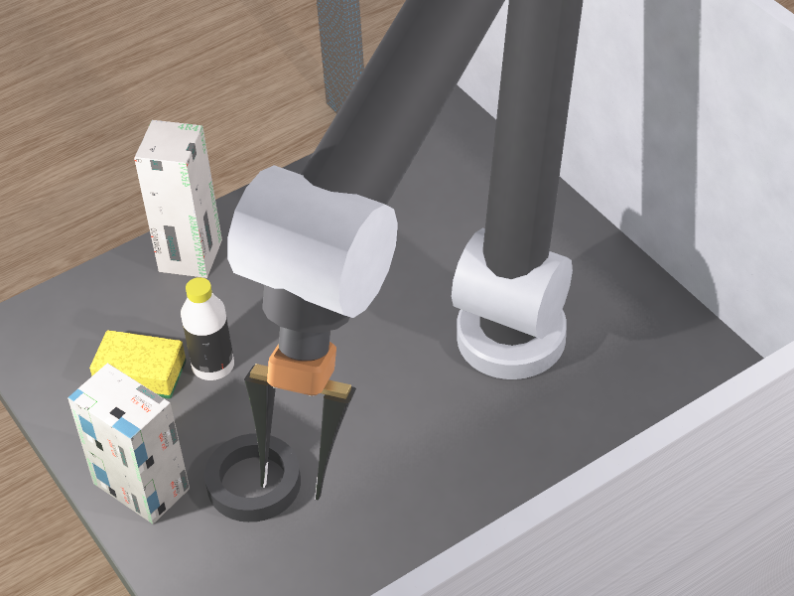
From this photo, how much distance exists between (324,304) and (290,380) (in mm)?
101

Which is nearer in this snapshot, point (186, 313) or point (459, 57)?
point (459, 57)

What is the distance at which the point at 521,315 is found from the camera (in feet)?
6.339

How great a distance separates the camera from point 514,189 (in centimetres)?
185.4

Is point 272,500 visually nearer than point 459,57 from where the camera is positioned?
No

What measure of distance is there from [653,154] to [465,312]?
0.996 ft

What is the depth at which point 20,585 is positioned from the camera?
2.855 metres

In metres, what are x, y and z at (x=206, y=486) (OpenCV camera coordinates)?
(-0.220, 0.218, 1.893)

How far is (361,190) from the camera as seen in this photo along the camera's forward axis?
1.421m

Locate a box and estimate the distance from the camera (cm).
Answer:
(179,198), 204.8 cm

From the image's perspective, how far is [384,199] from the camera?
1444 mm

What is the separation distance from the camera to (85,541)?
2.911 meters

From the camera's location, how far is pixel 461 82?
93.77 inches

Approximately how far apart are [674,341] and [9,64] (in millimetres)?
2266

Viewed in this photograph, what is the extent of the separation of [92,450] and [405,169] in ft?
1.987

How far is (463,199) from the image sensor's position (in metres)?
2.232

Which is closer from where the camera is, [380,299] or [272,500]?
[272,500]

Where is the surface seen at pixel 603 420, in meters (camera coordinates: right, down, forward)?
(0.248, 0.147, 1.964)
